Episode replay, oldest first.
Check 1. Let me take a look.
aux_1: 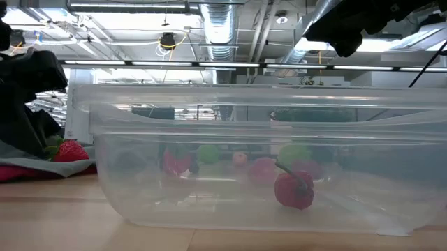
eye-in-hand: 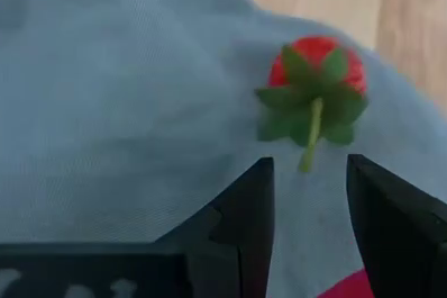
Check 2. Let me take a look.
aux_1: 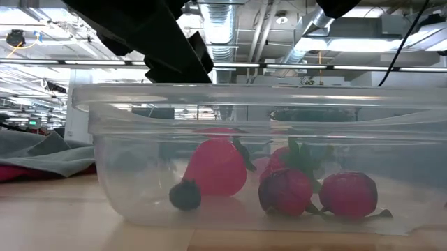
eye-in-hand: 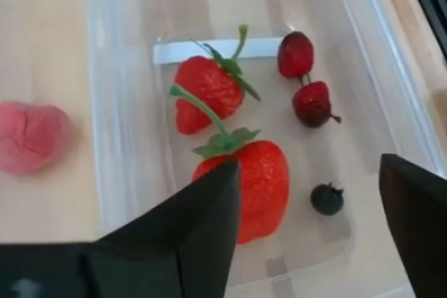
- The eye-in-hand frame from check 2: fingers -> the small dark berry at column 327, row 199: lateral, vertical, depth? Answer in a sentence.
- Shift 1.4 cm to the right, 4.3 cm down and 5.0 cm forward.
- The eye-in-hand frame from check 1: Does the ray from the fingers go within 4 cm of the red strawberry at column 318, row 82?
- yes
